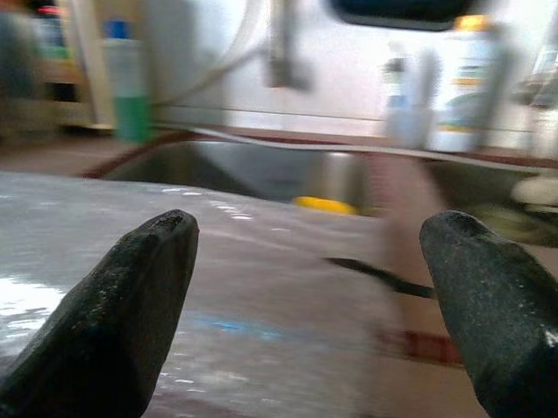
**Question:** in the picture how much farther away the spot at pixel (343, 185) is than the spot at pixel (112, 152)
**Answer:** 3.8 inches.

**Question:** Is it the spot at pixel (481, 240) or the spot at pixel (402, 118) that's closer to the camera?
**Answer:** The spot at pixel (481, 240).

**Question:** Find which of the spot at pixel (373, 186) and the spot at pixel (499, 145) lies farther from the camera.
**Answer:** The spot at pixel (499, 145).

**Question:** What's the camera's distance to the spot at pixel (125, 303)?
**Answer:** 2.4 inches.

